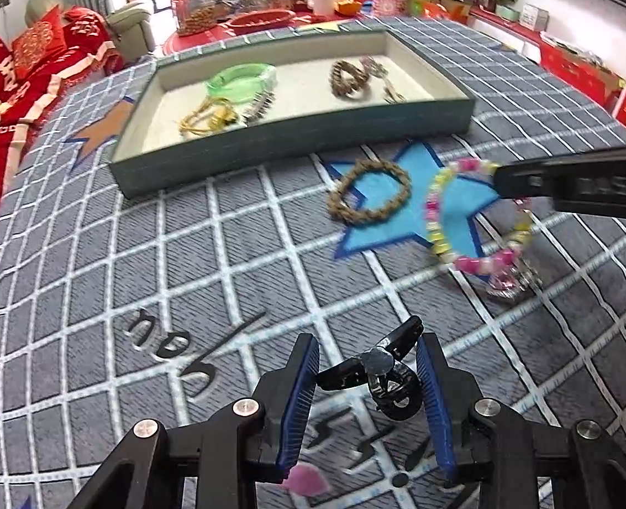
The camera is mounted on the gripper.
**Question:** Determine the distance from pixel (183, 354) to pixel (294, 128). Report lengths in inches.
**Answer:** 6.2 in

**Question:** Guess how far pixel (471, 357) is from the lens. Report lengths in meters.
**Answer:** 0.143 m

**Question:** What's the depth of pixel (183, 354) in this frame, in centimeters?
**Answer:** 15.7 cm

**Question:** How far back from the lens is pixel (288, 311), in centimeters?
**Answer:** 16.7 cm

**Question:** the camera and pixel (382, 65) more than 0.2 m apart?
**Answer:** yes

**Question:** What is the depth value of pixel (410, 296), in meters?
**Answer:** 0.166 m

